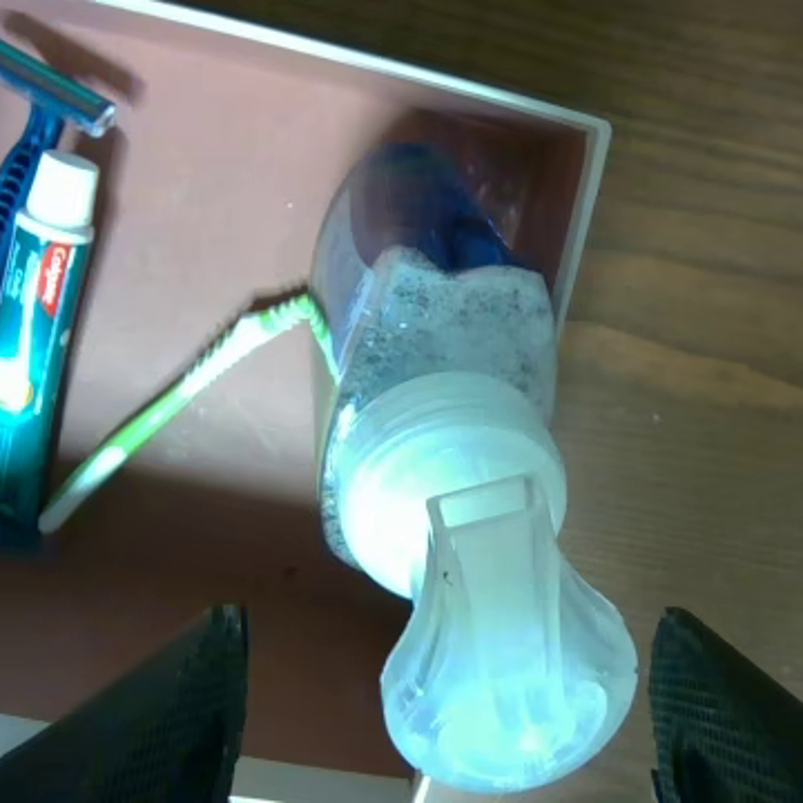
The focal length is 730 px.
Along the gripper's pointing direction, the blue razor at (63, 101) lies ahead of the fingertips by 14 centimeters.
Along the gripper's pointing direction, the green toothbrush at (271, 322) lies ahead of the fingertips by 15 centimeters.
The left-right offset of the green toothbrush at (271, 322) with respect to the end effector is 6 centimeters to the left.
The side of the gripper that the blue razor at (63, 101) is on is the left.
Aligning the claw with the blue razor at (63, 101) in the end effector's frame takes 11 centimeters to the left and 6 centimeters up.
